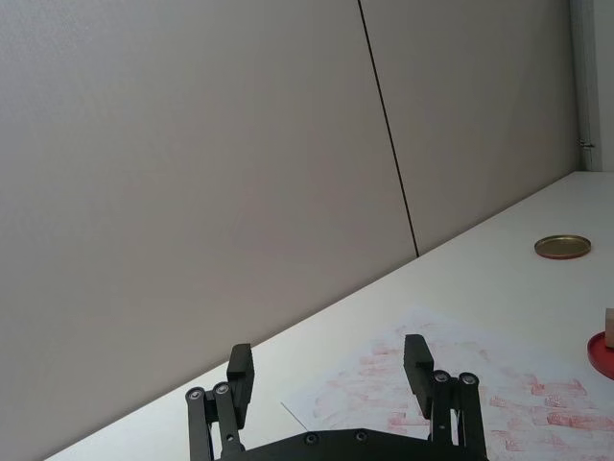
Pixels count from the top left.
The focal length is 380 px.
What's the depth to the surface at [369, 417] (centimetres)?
Around 33.3 centimeters.
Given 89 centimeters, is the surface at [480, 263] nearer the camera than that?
Yes.
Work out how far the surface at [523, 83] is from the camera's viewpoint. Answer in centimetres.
Around 68.2 centimeters.
